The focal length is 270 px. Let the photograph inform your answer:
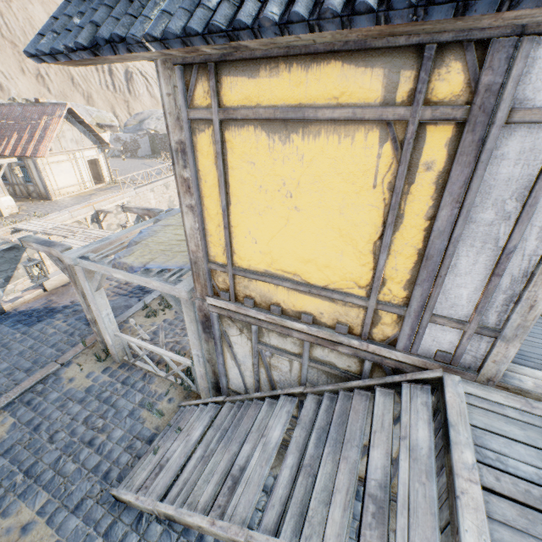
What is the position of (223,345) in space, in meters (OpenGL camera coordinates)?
(-0.76, -1.21, -4.38)

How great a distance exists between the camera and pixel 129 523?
414 cm

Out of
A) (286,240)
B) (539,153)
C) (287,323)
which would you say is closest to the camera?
(539,153)

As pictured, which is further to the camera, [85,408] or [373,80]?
[85,408]

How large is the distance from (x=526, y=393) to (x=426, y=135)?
263cm

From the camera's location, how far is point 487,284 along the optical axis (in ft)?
7.77

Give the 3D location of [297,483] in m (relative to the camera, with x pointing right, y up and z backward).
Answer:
(0.27, -2.13, -2.71)

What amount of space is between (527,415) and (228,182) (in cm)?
364

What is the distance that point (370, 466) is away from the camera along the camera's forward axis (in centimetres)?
246

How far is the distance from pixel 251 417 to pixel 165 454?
67.7 inches

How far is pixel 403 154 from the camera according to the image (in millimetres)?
2170

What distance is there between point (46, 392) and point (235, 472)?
212 inches

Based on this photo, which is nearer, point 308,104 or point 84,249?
point 308,104

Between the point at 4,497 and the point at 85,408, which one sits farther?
the point at 85,408

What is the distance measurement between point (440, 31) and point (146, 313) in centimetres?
863

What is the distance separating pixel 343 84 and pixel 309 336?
2.66m

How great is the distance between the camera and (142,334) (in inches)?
299

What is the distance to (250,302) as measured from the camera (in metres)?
3.66

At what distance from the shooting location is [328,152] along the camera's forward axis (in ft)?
7.97

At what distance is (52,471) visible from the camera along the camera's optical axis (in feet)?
15.6

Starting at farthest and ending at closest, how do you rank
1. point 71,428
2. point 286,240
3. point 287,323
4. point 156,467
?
point 71,428, point 156,467, point 287,323, point 286,240

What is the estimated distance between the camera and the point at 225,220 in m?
3.21

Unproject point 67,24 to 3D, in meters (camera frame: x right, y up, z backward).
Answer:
(-1.90, 2.30, -2.53)
